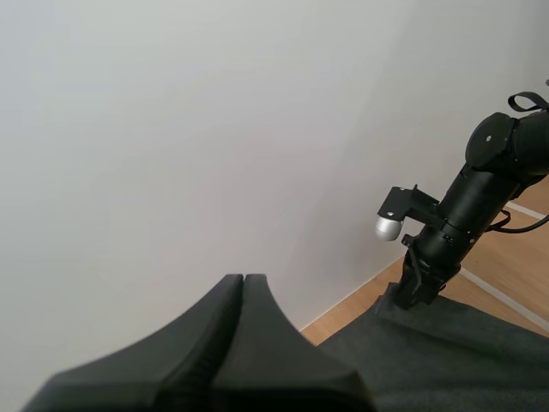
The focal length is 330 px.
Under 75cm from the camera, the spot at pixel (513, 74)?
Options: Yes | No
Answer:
Yes
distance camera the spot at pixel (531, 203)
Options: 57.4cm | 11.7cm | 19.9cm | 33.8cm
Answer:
57.4cm
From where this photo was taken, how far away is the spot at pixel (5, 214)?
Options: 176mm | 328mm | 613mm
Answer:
328mm
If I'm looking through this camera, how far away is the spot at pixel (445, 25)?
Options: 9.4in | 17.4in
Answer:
17.4in
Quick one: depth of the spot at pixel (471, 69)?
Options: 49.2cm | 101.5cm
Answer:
49.2cm
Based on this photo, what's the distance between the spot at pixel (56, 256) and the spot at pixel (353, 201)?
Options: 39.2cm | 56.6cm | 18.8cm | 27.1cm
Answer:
39.2cm
